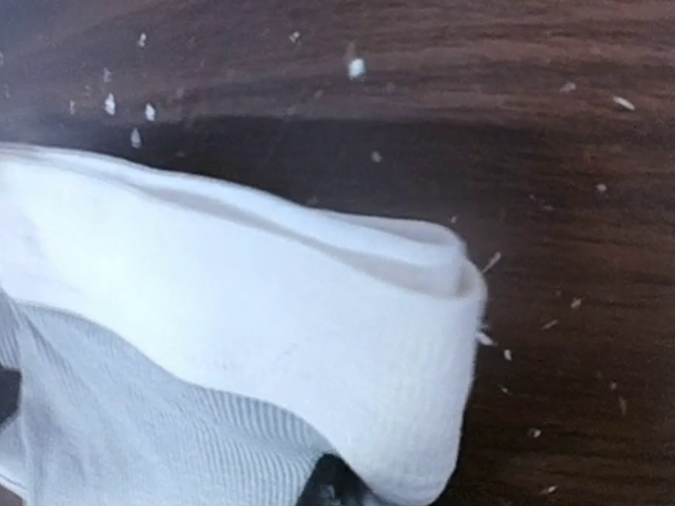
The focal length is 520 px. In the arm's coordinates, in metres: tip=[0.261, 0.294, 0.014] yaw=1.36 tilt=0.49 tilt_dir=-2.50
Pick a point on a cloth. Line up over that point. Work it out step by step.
Cloth: pixel (210, 336)
Where the gripper would land: (374, 478)
Offset right in the image ≈ -0.031 m
Offset up in the image ≈ 0.028 m
Image right, in the arm's axes = (cos(yaw), sin(yaw)) = (cos(1.36), sin(1.36)) = (0.209, 0.978)
Image up, in the arm's axes = (-sin(yaw), cos(yaw)) = (-0.978, 0.209)
Move = offset right * image right + offset up * image up = -0.031 * (0.209, 0.978) + 0.028 * (-0.978, 0.209) = (-0.034, -0.024) m
Goal = tip + move = (0.261, 0.294) + (-0.034, -0.024) = (0.227, 0.270) m
Length of the move = sqrt((-0.034)^2 + (-0.024)^2) = 0.042 m
Lined up already (within 0.02 m)? 0.042 >= 0.02, so no
